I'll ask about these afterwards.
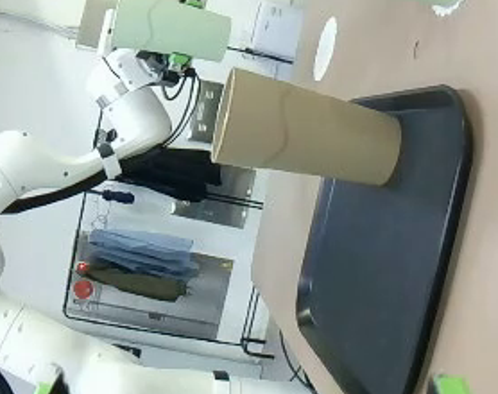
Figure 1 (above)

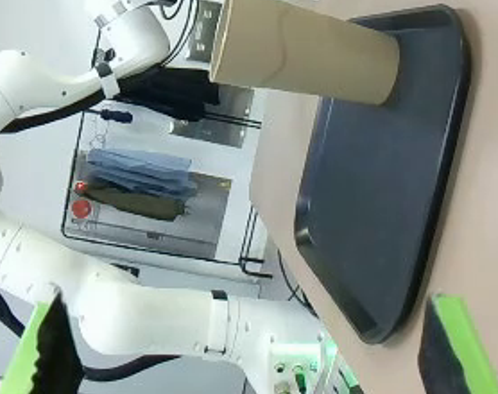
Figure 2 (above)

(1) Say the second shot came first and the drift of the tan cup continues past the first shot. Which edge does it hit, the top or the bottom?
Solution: The bottom.
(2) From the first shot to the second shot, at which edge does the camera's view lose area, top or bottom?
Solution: Top.
